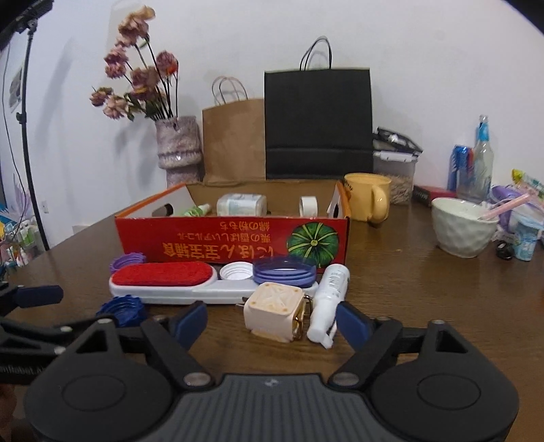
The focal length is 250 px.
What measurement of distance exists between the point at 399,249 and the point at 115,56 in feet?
2.546

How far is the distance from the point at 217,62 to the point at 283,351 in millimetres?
778

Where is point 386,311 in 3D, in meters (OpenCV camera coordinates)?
(0.112, 0.066, 0.227)

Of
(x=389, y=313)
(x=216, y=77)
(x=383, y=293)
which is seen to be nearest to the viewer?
(x=389, y=313)

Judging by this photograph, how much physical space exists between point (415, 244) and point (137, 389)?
40.5 centimetres

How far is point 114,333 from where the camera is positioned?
0.072 metres

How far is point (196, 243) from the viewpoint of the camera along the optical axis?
31.2 cm

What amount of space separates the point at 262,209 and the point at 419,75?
1.854 ft

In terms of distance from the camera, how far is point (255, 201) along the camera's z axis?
0.452 meters

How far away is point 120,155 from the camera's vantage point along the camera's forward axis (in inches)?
32.87

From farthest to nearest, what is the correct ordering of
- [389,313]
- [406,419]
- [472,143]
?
[472,143], [389,313], [406,419]

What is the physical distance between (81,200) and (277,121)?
1.094 m

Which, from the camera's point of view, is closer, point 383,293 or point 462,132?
point 383,293

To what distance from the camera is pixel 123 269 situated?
267 mm

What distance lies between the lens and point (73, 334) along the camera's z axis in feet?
0.359

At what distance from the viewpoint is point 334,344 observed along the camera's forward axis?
0.197 meters

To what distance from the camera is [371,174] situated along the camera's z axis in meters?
0.486

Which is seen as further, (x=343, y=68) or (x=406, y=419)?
(x=343, y=68)

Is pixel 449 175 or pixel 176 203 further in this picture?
pixel 449 175

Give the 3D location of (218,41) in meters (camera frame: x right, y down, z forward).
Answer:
(-0.166, -0.619, 0.570)

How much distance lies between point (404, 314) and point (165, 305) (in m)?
0.249

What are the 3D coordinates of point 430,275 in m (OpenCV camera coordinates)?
(0.200, 0.038, 0.277)

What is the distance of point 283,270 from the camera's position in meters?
0.261
